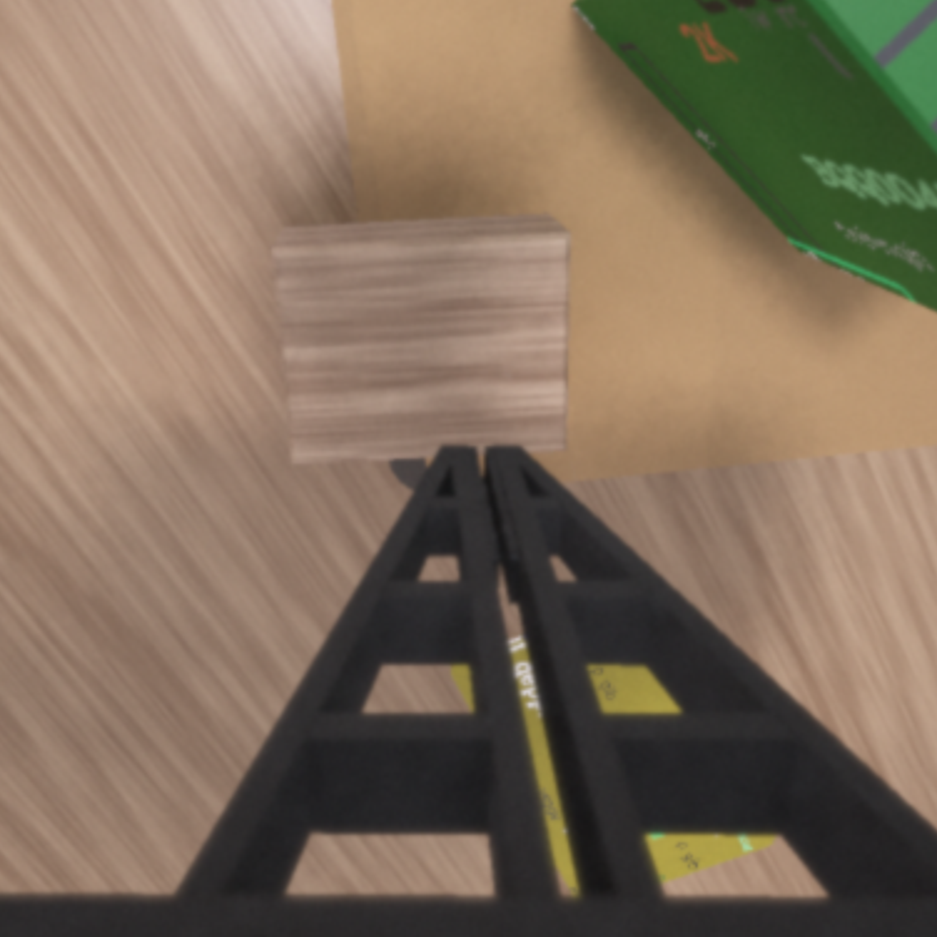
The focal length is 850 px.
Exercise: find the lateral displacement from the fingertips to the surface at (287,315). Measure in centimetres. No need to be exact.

left: 3

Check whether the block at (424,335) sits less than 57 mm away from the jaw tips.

yes

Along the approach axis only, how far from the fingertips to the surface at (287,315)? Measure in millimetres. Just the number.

45

